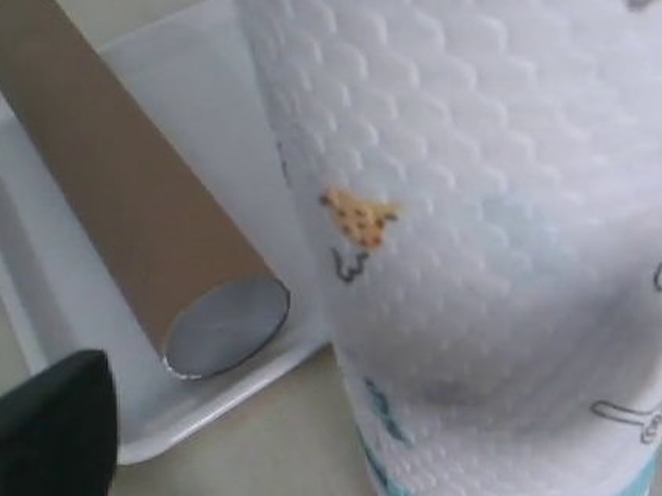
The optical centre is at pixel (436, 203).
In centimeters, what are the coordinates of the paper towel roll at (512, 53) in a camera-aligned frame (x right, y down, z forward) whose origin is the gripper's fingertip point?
[0.9, -4.9, -3.3]
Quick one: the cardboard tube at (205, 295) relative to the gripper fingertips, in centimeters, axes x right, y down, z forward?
[-8.2, 0.1, 15.4]
